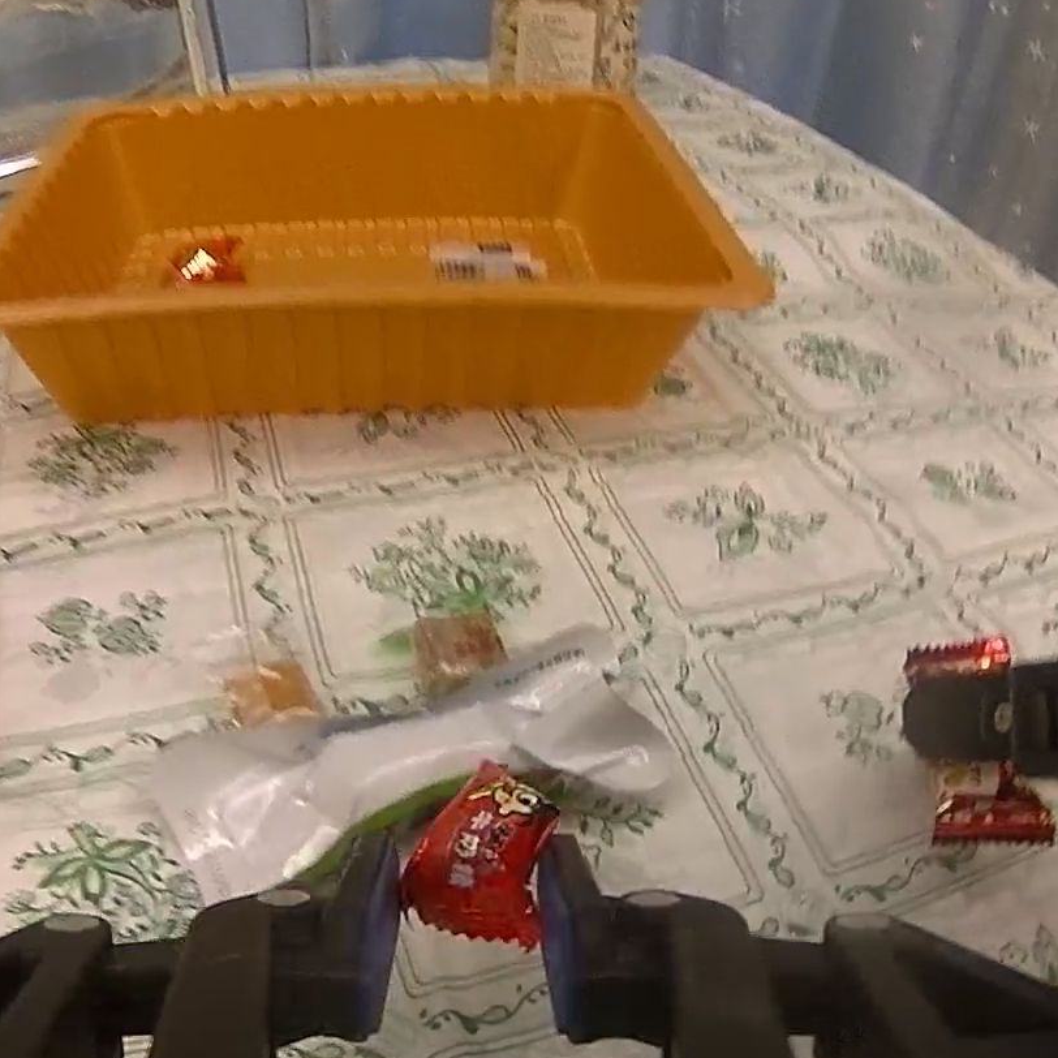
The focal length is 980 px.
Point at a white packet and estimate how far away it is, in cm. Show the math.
Pixel: (254, 804)
Endpoints: (171, 831), (627, 705)
Size in pixels = √((627 − 171)² + (831 − 705)²) = 473 px
True size ≈ 10.8 cm
Depth = focal length × true size / size in pixels = 980 × 10.8 / 473 = 22.4 cm
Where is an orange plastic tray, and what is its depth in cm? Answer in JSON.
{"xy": [342, 186], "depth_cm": 43.0}
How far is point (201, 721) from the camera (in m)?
0.24
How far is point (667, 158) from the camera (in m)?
0.36
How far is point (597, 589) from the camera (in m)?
0.28
